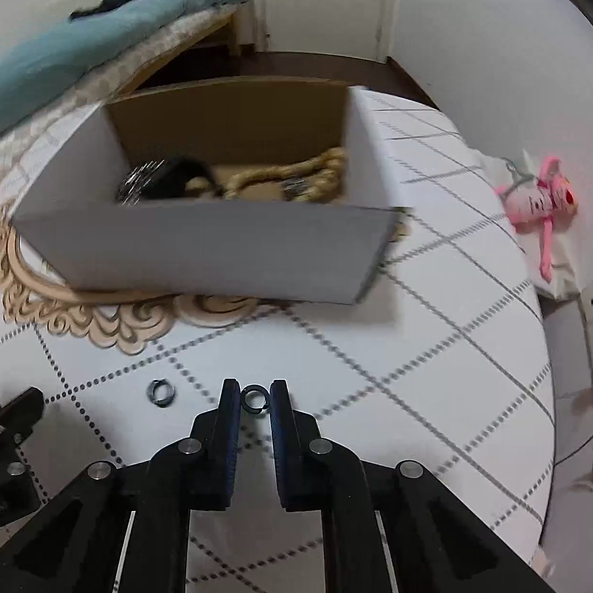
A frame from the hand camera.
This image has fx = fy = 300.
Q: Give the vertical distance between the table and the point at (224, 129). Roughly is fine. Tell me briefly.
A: Its height is 32 millimetres.
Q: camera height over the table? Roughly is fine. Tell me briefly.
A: The camera is at 138 millimetres.
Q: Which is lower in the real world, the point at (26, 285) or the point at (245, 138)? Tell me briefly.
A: It's the point at (26, 285).
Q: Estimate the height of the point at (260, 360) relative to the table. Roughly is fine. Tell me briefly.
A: It's 0 millimetres up.
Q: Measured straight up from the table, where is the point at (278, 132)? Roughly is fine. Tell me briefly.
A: Its height is 29 millimetres.
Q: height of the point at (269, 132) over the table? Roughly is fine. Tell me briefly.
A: It's 29 millimetres up.
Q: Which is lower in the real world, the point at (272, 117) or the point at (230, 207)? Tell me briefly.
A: It's the point at (272, 117).
